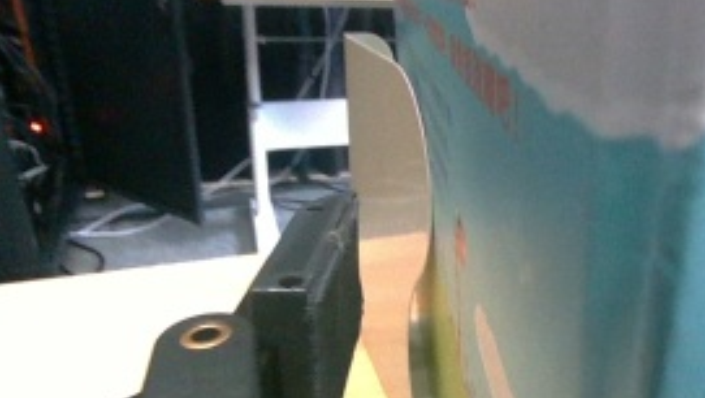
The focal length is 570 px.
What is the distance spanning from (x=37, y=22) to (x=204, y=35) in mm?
444

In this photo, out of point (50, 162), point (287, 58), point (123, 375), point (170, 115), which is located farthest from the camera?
point (287, 58)

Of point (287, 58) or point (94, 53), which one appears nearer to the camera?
point (94, 53)

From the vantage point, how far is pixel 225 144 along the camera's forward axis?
6.374 ft

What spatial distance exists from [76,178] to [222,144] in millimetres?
466

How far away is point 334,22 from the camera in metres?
1.95

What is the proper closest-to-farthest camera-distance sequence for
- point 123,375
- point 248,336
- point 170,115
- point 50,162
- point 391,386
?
1. point 248,336
2. point 391,386
3. point 123,375
4. point 170,115
5. point 50,162

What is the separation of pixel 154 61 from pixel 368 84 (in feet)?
4.53

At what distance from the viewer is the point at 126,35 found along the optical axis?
5.062 feet

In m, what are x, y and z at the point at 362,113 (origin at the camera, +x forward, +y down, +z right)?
(0.263, -0.039, 0.006)

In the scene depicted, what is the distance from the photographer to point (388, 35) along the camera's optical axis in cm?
198.0

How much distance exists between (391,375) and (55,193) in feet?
5.44

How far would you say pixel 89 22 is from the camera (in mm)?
1629

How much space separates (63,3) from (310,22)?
0.70m

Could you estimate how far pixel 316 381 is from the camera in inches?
3.15

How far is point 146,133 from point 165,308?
1365mm

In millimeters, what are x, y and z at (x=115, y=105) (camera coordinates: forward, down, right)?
(1683, -260, -652)

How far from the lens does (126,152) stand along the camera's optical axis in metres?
1.74

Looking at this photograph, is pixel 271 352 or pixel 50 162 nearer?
pixel 271 352

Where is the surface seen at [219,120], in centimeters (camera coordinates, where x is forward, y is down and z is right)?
(190.4, -25.0, -41.9)

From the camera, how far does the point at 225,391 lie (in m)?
0.07

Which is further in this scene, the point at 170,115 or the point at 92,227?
the point at 92,227

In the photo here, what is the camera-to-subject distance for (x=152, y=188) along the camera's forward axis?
5.602ft
